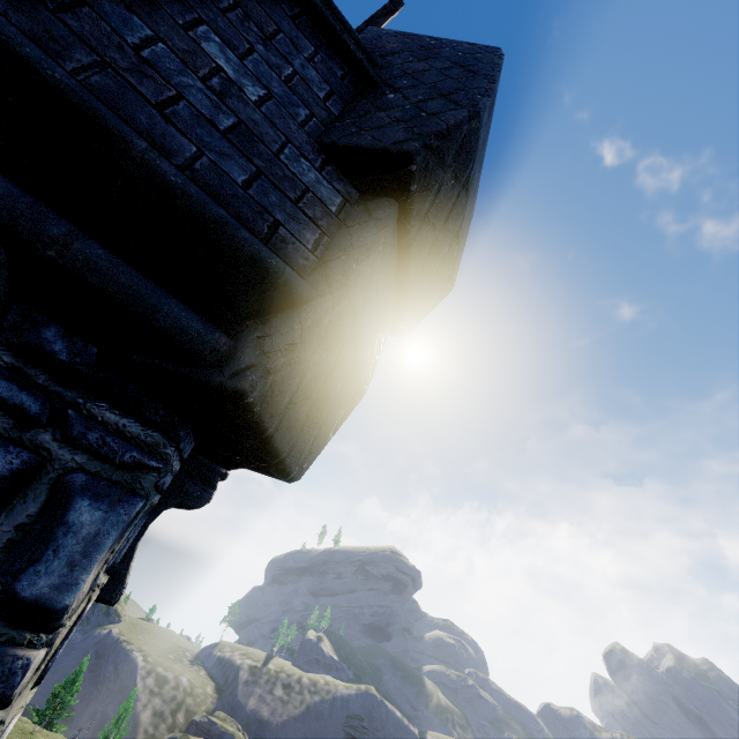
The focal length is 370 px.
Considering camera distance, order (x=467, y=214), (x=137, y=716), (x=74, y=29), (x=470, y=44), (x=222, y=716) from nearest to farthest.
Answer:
1. (x=74, y=29)
2. (x=467, y=214)
3. (x=470, y=44)
4. (x=137, y=716)
5. (x=222, y=716)

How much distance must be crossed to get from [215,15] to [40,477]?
6.77ft

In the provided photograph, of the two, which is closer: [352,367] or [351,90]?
[352,367]

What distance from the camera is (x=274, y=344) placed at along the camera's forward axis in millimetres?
1395

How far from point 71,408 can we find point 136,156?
920 millimetres

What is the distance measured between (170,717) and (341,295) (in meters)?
113

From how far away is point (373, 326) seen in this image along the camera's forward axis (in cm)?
208

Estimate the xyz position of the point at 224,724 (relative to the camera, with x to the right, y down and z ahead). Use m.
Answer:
(-30.32, 74.29, 77.31)

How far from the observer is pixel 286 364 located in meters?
1.40

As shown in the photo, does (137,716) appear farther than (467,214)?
Yes

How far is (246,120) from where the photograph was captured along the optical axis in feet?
5.36

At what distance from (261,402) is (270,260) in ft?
1.82

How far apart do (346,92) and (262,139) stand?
0.88m

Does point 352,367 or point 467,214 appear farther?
point 467,214

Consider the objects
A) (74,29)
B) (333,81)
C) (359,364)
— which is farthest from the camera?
(333,81)

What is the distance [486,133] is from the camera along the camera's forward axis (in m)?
2.72

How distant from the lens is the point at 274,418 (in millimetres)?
1488

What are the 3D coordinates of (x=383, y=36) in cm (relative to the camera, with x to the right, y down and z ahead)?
(12, -271, 301)

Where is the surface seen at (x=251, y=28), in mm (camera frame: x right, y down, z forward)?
(-580, -1671, 1810)

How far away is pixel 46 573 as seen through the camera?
126cm

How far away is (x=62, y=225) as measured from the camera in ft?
3.74

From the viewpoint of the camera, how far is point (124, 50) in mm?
1345

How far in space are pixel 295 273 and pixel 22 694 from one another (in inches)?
70.1
